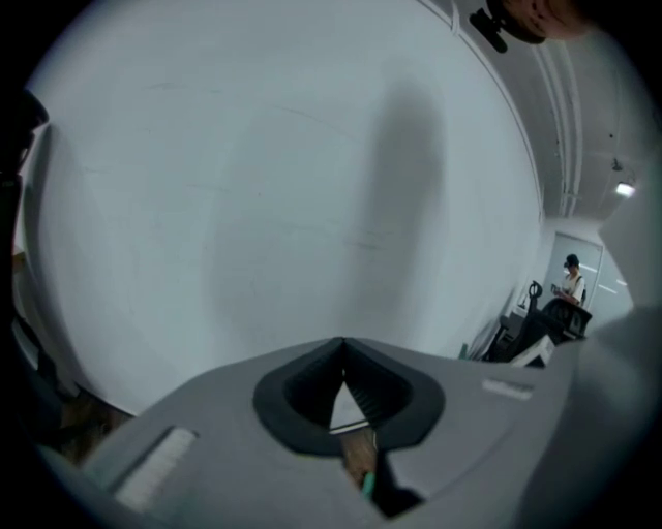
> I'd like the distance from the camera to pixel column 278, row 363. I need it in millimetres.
70 millimetres.
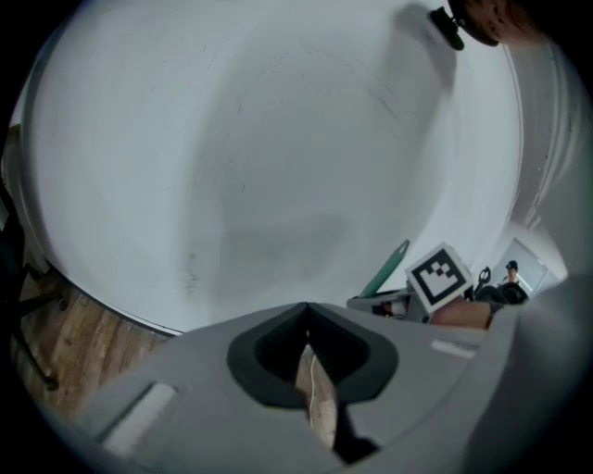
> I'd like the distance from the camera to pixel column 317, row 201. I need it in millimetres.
223 millimetres.
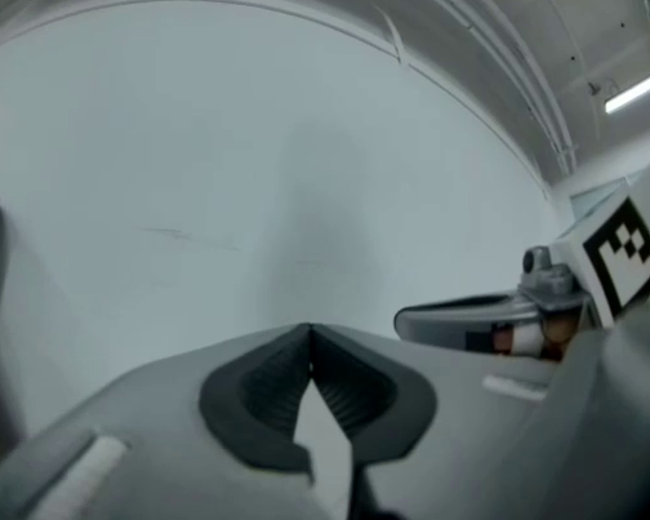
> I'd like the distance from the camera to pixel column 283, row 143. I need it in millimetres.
385 millimetres.
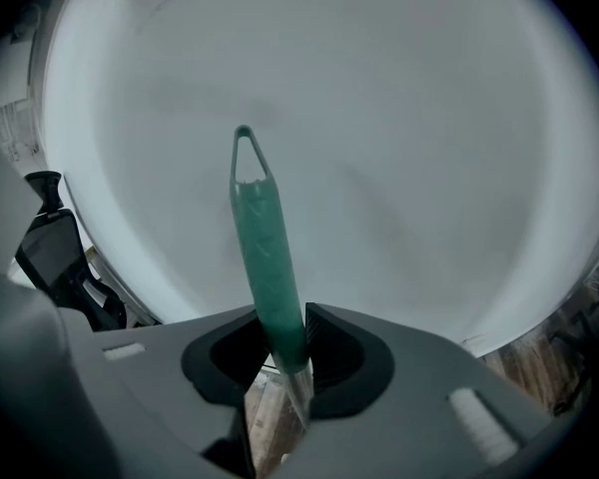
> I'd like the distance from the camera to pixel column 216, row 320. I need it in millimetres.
68 millimetres.
